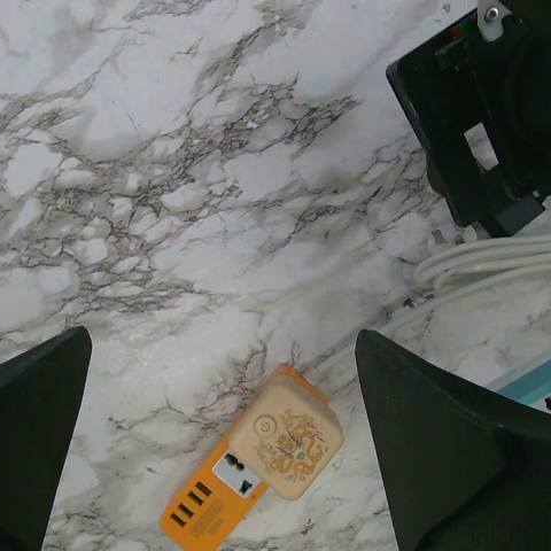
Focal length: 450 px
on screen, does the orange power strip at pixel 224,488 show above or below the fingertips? In the image, the orange power strip at pixel 224,488 is below the fingertips.
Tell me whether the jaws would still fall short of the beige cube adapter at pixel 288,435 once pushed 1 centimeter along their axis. Yes
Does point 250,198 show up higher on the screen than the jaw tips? Yes.
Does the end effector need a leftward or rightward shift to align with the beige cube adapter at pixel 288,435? I'd say right.
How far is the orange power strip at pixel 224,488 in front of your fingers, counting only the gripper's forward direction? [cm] 1.7 centimeters forward.
